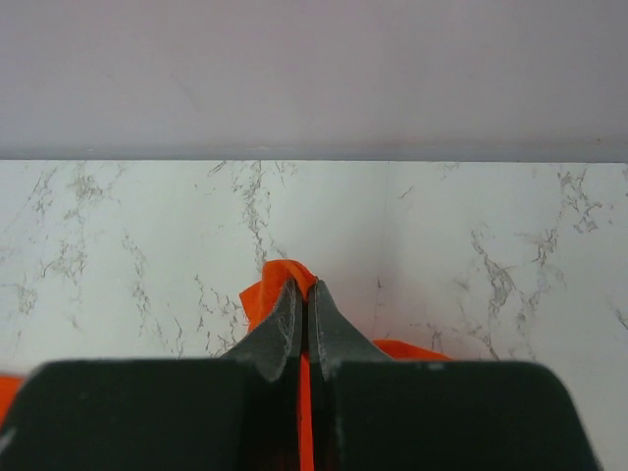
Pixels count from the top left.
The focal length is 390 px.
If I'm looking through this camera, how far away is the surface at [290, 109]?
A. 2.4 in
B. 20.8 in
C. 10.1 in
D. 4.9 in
C
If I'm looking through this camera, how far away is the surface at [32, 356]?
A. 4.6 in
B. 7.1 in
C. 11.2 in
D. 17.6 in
C
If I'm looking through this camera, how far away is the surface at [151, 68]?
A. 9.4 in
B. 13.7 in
A
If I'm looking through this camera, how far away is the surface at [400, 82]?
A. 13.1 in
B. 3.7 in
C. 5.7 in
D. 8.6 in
D
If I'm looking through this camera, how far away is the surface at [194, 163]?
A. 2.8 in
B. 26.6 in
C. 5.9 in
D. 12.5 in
D
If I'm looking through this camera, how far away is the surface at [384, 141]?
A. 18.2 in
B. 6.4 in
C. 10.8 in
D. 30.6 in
C
